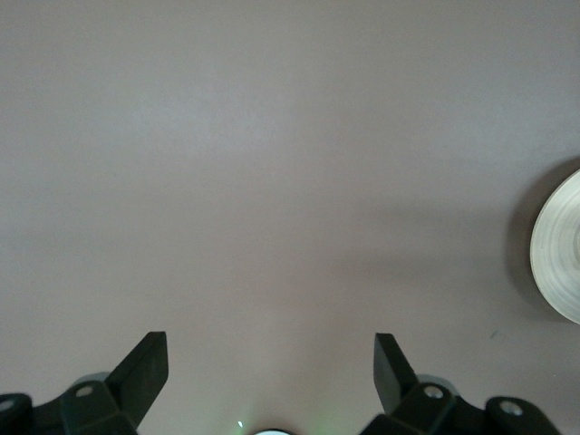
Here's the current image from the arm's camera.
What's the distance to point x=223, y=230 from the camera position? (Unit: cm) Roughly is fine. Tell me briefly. Looks like 63 cm.
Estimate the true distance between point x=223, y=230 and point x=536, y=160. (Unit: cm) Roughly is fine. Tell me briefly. Approximately 54 cm.
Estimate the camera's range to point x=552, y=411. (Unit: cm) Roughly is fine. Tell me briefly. 65 cm or so.
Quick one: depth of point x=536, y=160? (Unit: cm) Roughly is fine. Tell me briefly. Around 58 cm.
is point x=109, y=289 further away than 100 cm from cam no
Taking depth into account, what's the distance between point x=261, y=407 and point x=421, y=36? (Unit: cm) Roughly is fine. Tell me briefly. About 73 cm apart.
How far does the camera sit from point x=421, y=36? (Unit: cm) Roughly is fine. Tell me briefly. That's 56 cm.
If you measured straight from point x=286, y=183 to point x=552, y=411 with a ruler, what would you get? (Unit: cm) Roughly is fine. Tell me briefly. Somewhere around 65 cm.
